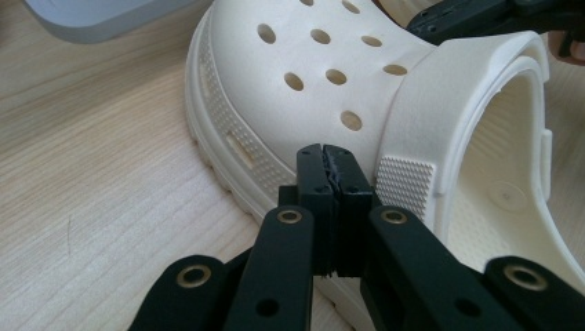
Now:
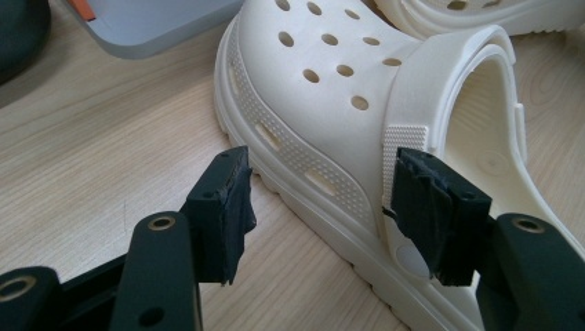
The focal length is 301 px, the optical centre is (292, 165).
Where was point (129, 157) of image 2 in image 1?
[76, 163]
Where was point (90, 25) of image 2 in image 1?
[29, 2]
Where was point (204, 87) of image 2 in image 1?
[173, 78]
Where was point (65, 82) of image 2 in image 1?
out of view
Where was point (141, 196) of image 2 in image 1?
[91, 210]
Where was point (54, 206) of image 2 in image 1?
out of view
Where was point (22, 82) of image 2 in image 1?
out of view
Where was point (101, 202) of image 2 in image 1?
[40, 218]
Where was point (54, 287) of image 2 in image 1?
on the gripper
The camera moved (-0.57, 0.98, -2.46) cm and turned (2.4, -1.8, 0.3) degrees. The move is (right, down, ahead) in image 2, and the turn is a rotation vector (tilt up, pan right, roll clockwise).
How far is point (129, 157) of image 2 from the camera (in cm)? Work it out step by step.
Same point in image 1: (76, 163)
Lens distortion: small
With the camera's turn undone = (76, 163) rotated by (-2.4, 1.8, -0.3) degrees = (90, 177)
Shift in x = 90 - 129 = -39 px
Pixels from centre = 90 - 292 = -202 px
Depth = (focal length · move right - pixels from centre · move ahead) / shift = (301 · (-0.57) - (-202) · (-2.46)) / (-39) = (-171.57 - 496.92) / (-39) = -668.49 / (-39) = 17.1 cm
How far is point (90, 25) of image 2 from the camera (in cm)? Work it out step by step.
Same point in image 1: (29, 2)
Lens distortion: small
With the camera's turn undone = (29, 2) rotated by (-2.4, 1.8, -0.3) degrees = (50, 23)
Shift in x = 50 - 90 = -40 px
Pixels from centre = 50 - 292 = -242 px
Depth = (focal length · move right - pixels from centre · move ahead) / shift = (301 · (-0.57) - (-242) · (-2.46)) / (-40) = (-171.57 - 595.32) / (-40) = -766.89 / (-40) = 19.2 cm
